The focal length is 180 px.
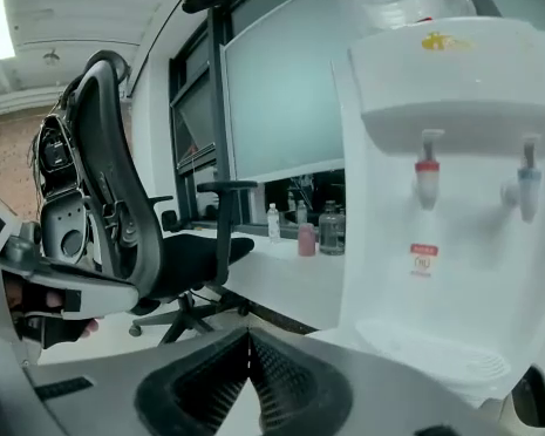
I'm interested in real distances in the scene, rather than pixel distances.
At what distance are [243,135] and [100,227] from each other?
1074mm

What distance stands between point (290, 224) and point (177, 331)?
905mm

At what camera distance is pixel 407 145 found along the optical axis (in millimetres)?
180

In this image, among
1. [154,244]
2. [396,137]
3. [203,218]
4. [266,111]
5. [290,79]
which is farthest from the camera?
[203,218]

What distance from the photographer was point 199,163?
151.9 cm

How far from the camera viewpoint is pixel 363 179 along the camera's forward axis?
20.0 centimetres

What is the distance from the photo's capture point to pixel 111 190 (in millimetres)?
432

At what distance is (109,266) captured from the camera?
1.191 feet

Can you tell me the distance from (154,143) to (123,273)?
1.748 metres

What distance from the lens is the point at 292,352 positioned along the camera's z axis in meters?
0.069

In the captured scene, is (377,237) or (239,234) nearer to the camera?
(377,237)

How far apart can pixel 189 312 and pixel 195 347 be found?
31.37 inches

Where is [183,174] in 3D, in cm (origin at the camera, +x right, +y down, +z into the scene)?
(-98.9, -51.4, 182.8)

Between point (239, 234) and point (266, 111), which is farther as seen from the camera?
point (239, 234)

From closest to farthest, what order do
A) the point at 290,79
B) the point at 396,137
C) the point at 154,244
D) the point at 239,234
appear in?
1. the point at 396,137
2. the point at 154,244
3. the point at 290,79
4. the point at 239,234

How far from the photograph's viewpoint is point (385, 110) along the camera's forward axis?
0.167 m

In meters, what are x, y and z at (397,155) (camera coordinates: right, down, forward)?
(0.152, -0.078, 0.191)

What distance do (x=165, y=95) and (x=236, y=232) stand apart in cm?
183.4

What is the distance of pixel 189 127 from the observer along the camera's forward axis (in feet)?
5.497

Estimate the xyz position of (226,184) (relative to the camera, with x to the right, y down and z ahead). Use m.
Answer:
(-0.128, -0.096, 0.488)

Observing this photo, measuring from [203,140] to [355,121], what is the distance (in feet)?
5.469

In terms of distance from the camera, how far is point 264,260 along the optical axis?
76.9 cm

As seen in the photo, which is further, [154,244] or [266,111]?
[266,111]
